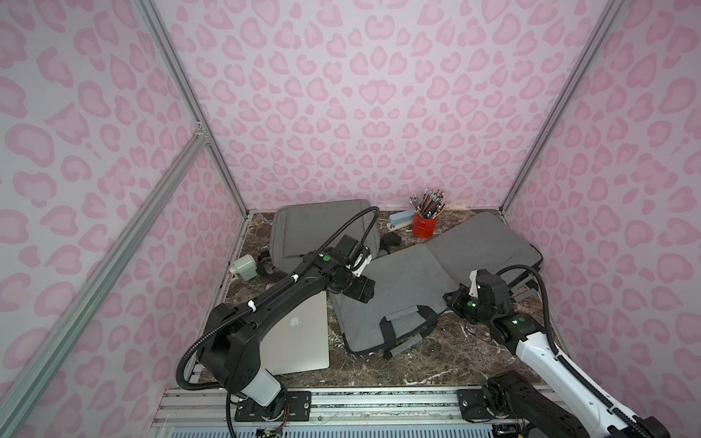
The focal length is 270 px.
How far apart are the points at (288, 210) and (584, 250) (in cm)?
105.8
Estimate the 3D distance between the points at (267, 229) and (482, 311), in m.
0.89
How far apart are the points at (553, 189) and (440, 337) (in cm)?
66.2
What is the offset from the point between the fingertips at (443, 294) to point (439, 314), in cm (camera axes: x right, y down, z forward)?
-2.0, 5.3, -2.6
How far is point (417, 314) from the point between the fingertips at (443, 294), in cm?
10.1
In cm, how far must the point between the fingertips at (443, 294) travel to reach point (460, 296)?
10.6
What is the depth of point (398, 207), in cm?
126.9
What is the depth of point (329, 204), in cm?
118.9
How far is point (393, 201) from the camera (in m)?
1.23
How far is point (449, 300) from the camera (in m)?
0.74
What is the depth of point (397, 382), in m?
0.79
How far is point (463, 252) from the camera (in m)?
1.04
